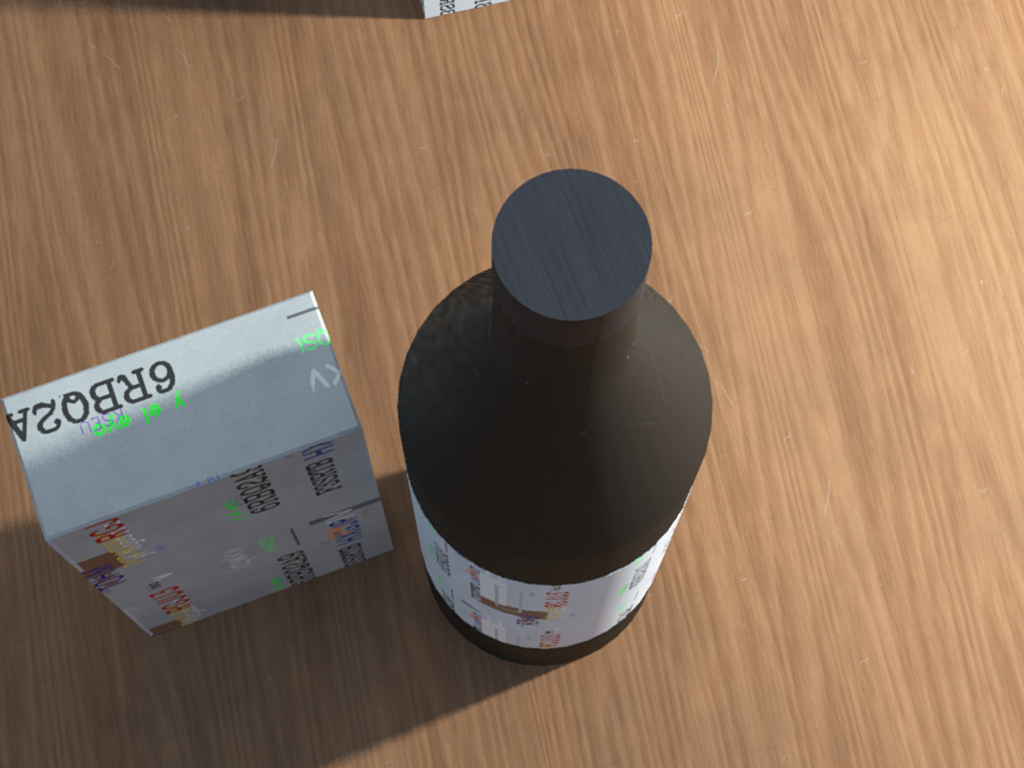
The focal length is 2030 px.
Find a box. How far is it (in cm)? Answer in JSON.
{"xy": [204, 467], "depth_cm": 50.9}
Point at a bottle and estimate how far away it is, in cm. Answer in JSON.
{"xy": [552, 426], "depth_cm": 43.9}
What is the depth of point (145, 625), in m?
0.638
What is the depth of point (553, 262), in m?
0.377
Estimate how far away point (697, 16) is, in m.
0.720
